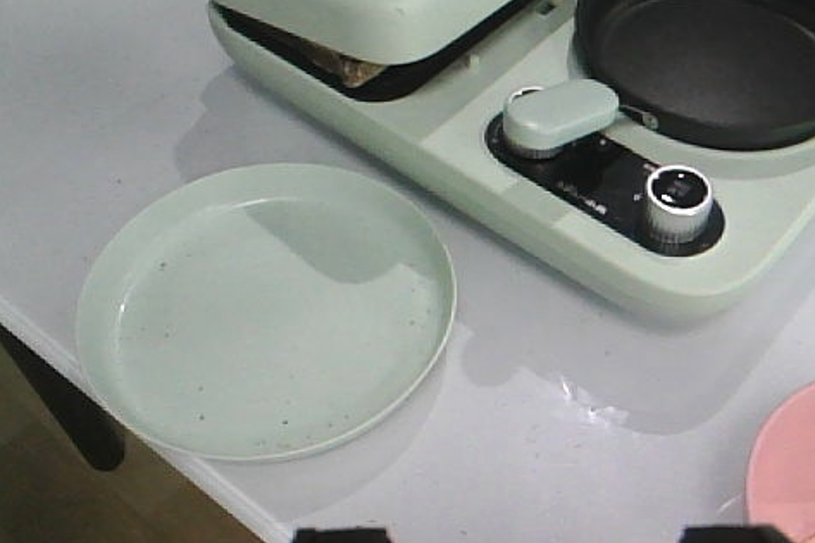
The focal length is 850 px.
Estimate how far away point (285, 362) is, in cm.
42.6
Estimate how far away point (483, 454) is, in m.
0.41
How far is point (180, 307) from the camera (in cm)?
44.3
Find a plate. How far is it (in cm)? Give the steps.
Position in the image: (267, 311)
Edge pixels: (78, 312), (454, 312)
Apparent span = 454 - 78 = 376 px
Physical span ~ 18.6 cm
Depth = focal length * physical span / apparent span = 850 * 18.6 / 376 = 42.0 cm
